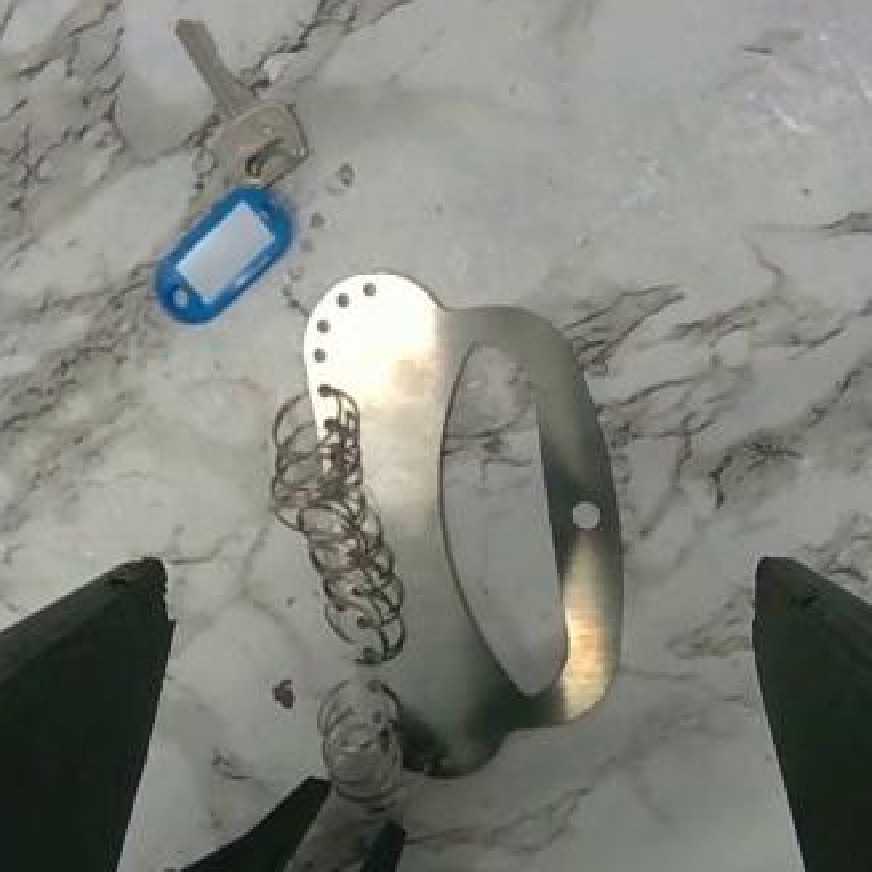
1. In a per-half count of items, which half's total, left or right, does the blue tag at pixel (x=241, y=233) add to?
left
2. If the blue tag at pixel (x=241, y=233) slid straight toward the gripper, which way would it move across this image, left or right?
right
